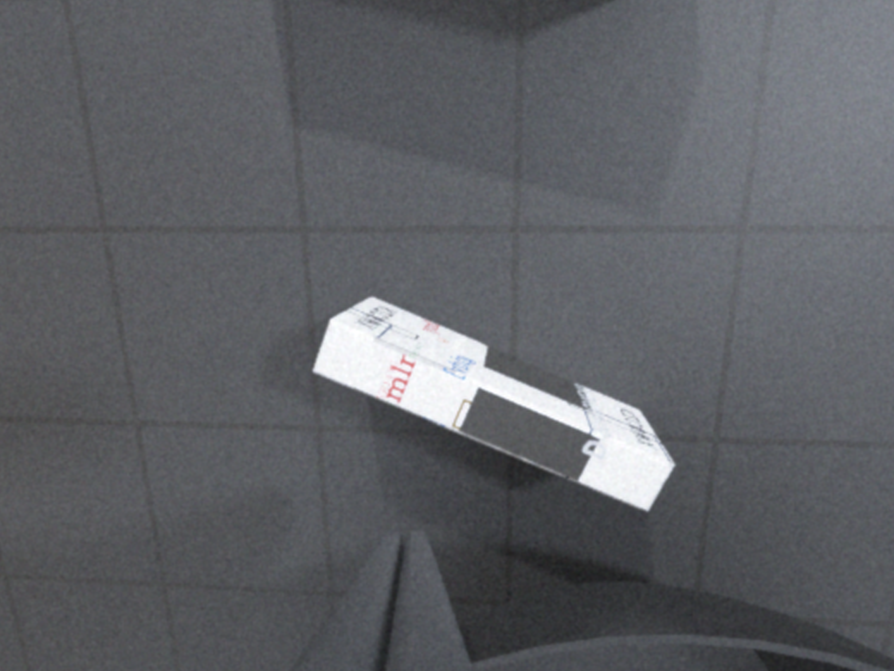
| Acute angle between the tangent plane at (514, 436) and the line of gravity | 90 deg |
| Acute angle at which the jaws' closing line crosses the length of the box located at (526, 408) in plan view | 23 deg |
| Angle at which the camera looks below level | 77 deg |
